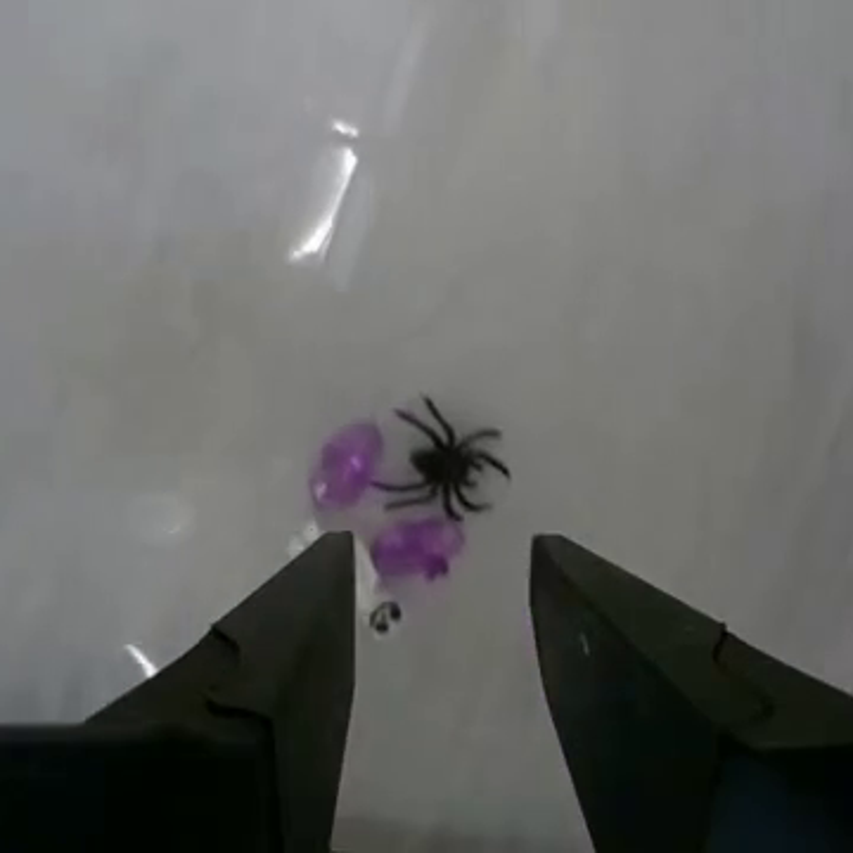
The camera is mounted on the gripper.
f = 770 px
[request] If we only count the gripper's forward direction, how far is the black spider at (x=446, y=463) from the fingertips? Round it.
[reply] 9 cm
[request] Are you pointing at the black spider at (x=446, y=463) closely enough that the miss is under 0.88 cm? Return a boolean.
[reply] false
